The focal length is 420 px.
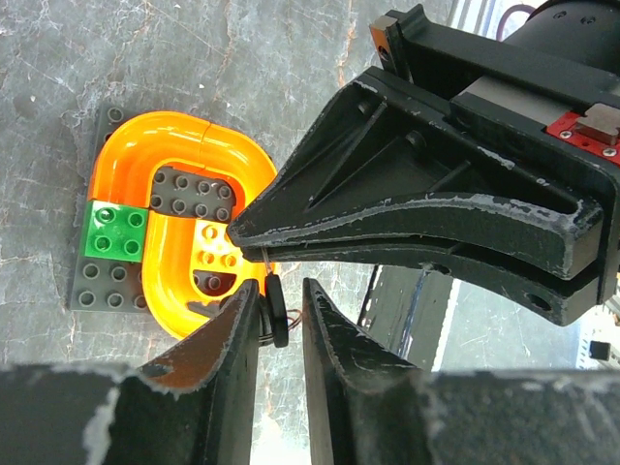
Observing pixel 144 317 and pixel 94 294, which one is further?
pixel 144 317

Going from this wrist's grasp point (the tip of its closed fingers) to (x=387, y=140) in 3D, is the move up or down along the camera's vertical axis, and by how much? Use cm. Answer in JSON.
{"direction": "up", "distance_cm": 5.2}

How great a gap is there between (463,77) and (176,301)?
0.197 meters

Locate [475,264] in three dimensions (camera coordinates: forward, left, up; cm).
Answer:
(13.3, -5.1, -1.0)

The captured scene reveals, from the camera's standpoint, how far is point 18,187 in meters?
0.225

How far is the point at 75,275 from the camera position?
9.18 inches

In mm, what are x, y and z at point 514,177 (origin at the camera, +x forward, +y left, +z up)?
(109, -52, 14)

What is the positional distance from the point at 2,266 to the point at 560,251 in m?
0.256

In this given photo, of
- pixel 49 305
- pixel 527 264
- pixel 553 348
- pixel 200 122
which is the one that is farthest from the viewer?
pixel 553 348

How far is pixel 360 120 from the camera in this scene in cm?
16.2

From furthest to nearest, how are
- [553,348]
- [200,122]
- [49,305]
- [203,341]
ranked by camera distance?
[553,348], [200,122], [49,305], [203,341]

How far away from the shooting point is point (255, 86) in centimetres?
32.8

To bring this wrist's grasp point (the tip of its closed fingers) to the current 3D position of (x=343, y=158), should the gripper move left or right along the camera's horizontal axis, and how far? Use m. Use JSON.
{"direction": "right", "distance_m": 0.023}

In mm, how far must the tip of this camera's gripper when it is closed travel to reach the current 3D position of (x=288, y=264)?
190

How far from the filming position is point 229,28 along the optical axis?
315mm

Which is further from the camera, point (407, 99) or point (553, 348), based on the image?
point (553, 348)

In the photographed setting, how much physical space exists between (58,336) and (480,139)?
24.1 centimetres

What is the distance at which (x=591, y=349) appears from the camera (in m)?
0.700

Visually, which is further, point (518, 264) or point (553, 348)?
point (553, 348)

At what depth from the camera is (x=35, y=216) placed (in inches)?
9.04

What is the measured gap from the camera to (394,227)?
0.439 ft

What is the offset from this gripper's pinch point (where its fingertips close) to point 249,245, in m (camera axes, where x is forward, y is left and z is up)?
(0.014, 0.013, 0.014)

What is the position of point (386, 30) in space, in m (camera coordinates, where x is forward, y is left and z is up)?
(0.140, -0.025, 0.067)

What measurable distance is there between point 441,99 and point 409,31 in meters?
0.027

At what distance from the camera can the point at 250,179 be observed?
29.0cm

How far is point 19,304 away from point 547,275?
0.826 ft

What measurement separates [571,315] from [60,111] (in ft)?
0.884
